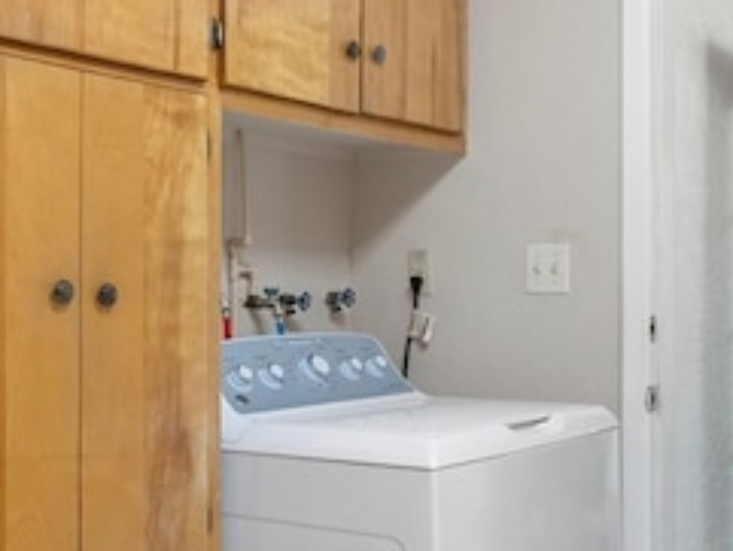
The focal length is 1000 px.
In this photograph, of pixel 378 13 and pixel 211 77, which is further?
pixel 378 13

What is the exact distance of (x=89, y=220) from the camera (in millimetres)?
1666

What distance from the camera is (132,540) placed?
67.5 inches

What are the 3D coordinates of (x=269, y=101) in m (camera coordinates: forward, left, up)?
(2.04, 0.19, 0.35)

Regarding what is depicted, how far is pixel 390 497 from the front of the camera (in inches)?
67.4

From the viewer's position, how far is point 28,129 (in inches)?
62.6

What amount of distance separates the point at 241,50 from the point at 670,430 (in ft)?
4.20

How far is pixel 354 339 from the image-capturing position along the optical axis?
2.37m

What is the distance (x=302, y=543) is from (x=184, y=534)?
213 millimetres

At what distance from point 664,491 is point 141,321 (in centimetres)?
127

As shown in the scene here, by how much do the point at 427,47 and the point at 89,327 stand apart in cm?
115

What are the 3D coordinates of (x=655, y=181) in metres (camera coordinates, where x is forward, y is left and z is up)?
(2.25, -0.66, 0.21)

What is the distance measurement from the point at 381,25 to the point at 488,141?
1.36 feet

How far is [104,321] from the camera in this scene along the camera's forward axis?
1.68m

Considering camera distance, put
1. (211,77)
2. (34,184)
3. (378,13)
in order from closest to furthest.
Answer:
(34,184) < (211,77) < (378,13)

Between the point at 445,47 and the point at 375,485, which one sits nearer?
the point at 375,485

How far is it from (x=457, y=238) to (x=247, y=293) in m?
0.54

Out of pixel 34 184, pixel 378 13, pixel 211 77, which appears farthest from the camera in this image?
pixel 378 13

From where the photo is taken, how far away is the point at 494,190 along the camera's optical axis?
248 centimetres

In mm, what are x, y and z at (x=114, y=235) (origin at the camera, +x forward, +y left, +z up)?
(1703, 415, 64)

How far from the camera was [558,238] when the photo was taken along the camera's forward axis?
2362 mm

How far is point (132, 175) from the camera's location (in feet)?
5.70
